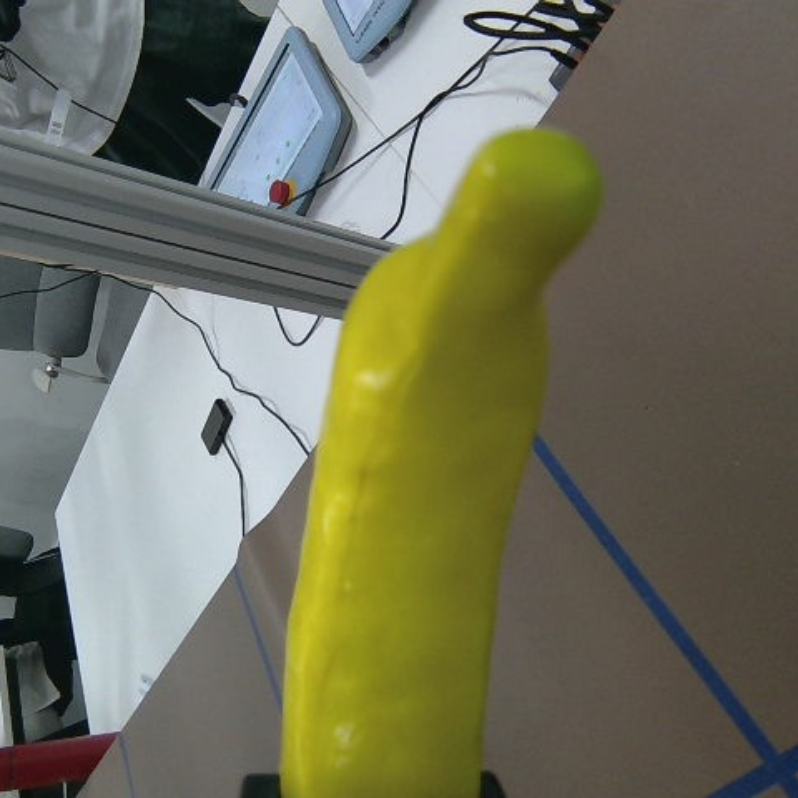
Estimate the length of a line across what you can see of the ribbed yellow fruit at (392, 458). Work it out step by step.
Actual span ~ 3.5 cm
Edge pixels: (322, 444), (517, 484)
Span in the image = sqrt((517 - 322)**2 + (484 - 444)**2) = 199 px
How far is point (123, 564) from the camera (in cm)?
140.2
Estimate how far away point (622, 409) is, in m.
0.47
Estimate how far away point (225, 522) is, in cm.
109.9
